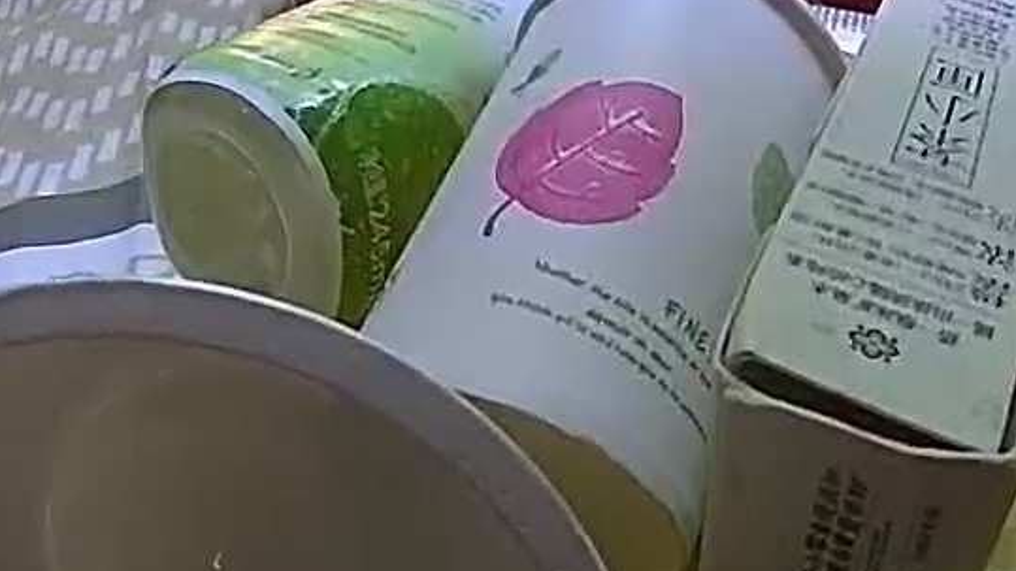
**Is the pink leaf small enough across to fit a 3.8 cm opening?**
yes

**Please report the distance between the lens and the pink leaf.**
about 14.7 cm

